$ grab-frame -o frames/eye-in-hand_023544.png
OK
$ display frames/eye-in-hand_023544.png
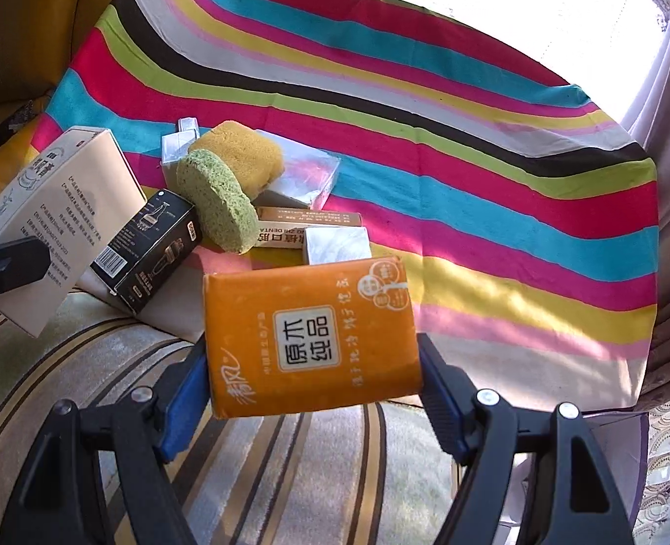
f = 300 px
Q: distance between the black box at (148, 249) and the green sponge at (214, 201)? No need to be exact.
Approximately 0.05 m
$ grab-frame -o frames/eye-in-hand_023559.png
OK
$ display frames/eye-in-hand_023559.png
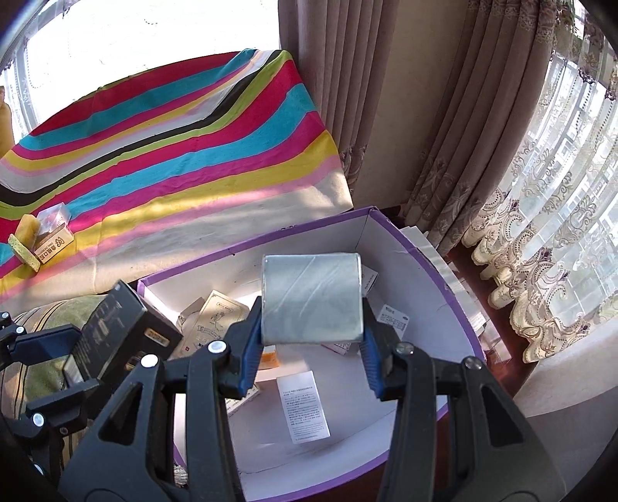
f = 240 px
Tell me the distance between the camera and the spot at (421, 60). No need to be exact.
Approximately 0.50 m
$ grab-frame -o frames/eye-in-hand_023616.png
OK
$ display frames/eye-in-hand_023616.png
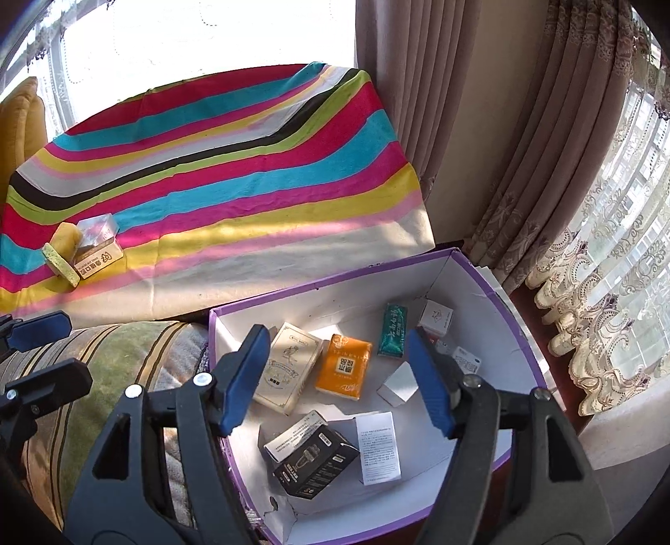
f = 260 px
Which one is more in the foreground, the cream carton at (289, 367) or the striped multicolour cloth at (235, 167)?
The cream carton
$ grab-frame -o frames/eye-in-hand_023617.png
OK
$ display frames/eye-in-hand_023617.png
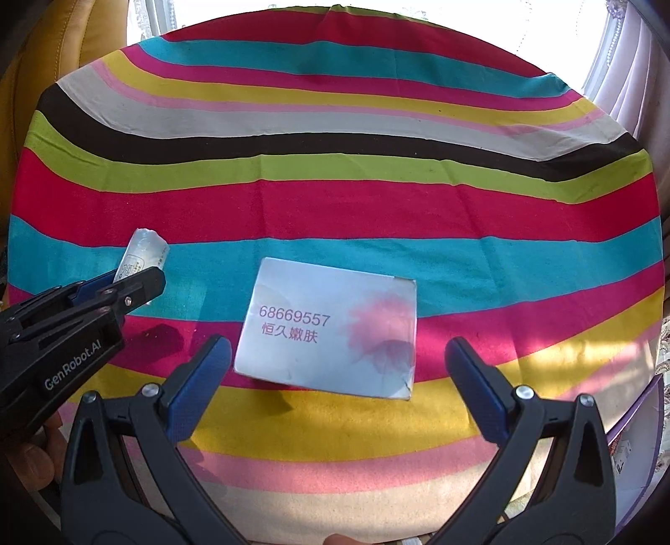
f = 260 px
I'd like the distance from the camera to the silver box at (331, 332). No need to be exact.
Approximately 0.12 m
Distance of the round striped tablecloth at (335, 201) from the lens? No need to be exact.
Approximately 0.21 m
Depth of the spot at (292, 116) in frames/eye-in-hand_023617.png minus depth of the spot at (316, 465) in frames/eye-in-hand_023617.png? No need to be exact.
Approximately 0.17 m
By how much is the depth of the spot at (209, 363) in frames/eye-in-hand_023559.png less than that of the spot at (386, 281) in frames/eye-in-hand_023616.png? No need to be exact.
0.24 m
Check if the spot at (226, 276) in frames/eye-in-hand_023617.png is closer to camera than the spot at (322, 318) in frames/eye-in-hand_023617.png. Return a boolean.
False
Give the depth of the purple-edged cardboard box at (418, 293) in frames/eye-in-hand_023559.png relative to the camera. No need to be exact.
Approximately 0.26 m
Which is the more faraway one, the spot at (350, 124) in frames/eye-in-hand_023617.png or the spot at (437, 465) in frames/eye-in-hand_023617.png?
The spot at (350, 124) in frames/eye-in-hand_023617.png
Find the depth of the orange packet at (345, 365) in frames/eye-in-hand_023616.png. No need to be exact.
Approximately 0.28 m
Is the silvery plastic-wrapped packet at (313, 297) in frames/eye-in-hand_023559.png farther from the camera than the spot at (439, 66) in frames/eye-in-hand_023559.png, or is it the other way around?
The spot at (439, 66) in frames/eye-in-hand_023559.png
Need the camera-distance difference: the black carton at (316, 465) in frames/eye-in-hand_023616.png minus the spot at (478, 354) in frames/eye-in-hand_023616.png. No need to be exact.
Approximately -0.10 m
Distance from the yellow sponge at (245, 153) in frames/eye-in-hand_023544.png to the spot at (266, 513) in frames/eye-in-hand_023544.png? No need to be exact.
Approximately 0.21 m
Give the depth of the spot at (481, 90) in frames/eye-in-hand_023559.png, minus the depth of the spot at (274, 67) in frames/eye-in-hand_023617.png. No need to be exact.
0.16 m
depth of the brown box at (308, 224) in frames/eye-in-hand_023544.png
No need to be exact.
Approximately 0.21 m
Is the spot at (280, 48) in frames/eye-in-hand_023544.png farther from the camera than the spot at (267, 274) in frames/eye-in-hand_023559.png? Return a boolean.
True
